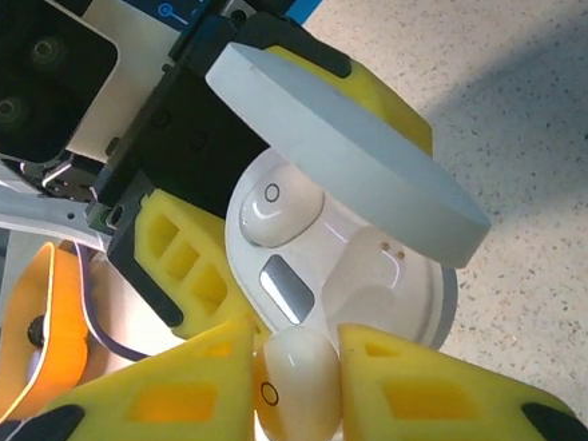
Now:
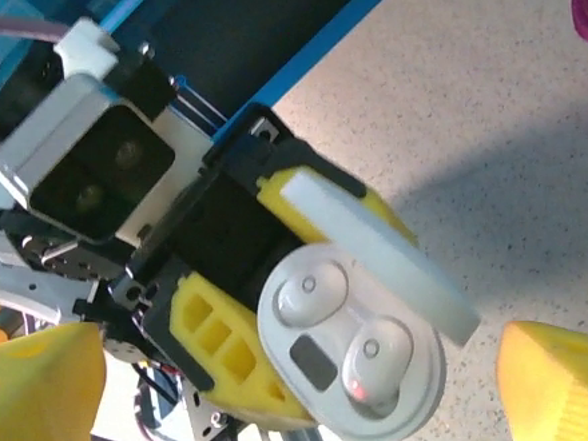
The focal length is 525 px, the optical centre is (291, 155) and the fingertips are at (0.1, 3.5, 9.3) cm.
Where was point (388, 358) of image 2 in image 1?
[371, 282]
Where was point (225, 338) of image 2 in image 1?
[192, 264]
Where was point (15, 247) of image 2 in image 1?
[17, 174]
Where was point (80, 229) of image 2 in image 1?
[5, 150]
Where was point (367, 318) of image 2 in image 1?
[348, 233]
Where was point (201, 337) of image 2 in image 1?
[167, 264]
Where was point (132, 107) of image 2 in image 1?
out of view
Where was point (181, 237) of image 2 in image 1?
[146, 148]
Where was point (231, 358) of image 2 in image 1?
[201, 287]
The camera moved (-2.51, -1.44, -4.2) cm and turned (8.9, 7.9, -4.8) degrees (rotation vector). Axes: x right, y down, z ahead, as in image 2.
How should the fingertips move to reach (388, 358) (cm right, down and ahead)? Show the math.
In image 1: (371, 282)
Lens distortion: small
Corrected for the turn = (371, 282) rotated by (-8.9, -7.9, 4.8) degrees = (285, 374)
Shift in x = 285 - 388 = -103 px
Pixels from centre = 285 - 291 = -6 px
Depth = (focal length * move right - pixels from centre * move ahead) / shift = (525 * (-2.51) - (-6) * (-4.2)) / (-103) = (-1317.75 - 25.2) / (-103) = -1342.95 / (-103) = 13.0 cm
Right of the camera = (x - centre x) * depth / focal length = (388 - 291) * 13.0 / 525 = 2.4 cm
Down from the camera = (y - centre y) * depth / focal length = (358 - 155) * 13.0 / 525 = 5.0 cm
From the fingertips = (right, down, depth) - fingertips = (2.4, 5.0, 13.0) - (0.1, 3.5, 9.3) = (2.3, 1.5, 3.7) cm
Between the fingers? no
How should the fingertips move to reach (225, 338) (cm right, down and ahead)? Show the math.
In image 1: (192, 264)
Lens distortion: small
Corrected for the turn = (192, 264) rotated by (-8.9, -7.9, 4.8) degrees = (95, 346)
Shift in x = 95 - 225 = -130 px
Pixels from centre = 95 - 291 = -196 px
Depth = (focal length * move right - pixels from centre * move ahead) / shift = (525 * (-2.51) - (-196) * (-4.2)) / (-130) = (-1317.75 - 823.2) / (-130) = -2140.95 / (-130) = 16.5 cm
Right of the camera = (x - centre x) * depth / focal length = (225 - 291) * 16.5 / 525 = -2.1 cm
Down from the camera = (y - centre y) * depth / focal length = (338 - 155) * 16.5 / 525 = 5.8 cm
From the fingertips = (right, down, depth) - fingertips = (-2.1, 5.8, 16.5) - (0.1, 3.5, 9.3) = (-2.2, 2.3, 7.2) cm
Between the fingers? no
